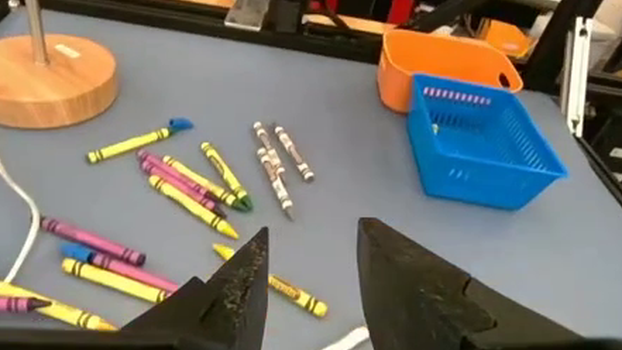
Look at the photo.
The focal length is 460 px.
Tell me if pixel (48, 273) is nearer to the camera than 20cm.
No.
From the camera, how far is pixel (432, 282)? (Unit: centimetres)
7.5cm.
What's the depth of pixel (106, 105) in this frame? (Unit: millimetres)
429mm.
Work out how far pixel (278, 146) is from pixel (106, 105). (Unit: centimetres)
17.5cm.
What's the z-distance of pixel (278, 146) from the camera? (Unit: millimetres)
447mm.
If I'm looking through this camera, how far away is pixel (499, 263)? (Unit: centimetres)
38.7cm.
